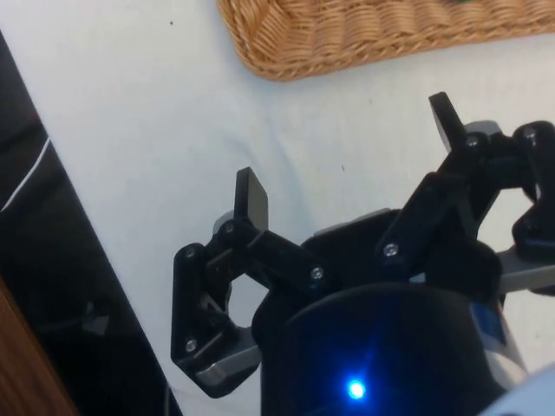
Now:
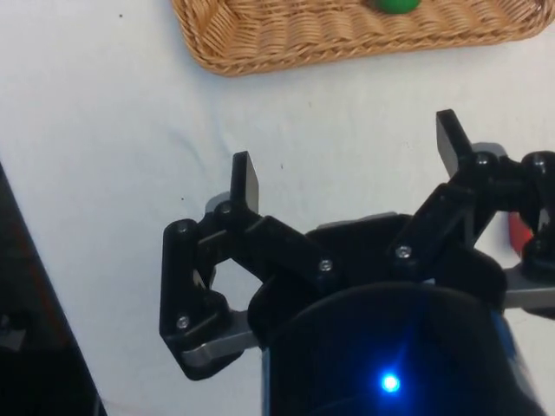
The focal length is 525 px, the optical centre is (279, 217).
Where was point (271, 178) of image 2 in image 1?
[332, 181]
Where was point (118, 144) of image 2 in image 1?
[176, 152]
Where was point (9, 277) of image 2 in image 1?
[91, 267]
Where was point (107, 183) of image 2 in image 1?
[167, 191]
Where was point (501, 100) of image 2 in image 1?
out of view
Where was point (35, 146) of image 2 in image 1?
[97, 157]
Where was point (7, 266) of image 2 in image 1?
[89, 257]
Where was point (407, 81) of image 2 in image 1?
[479, 71]
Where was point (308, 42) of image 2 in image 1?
[366, 39]
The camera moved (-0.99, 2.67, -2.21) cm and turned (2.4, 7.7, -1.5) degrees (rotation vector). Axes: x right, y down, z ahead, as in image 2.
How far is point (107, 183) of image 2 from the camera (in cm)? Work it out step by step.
Same point in image 1: (167, 191)
Lens distortion: small
With the camera's turn undone = (167, 191) rotated by (-2.4, -7.7, 1.5) degrees = (91, 208)
Parallax in y = 208 - 183 = 25 px
Pixels from centre = 208 - 217 = -9 px
Depth = (focal length × move down - pixels from centre × move ahead) / parallax = (525 × 2.67 - (-9) × (-2.21)) / 25 = (1401.75 - 19.89) / 25 = 1381.86 / 25 = 55.3 cm
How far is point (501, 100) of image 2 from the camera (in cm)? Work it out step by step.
Same point in image 1: out of view, so can't triangulate
Depth ≈ 49.4 cm
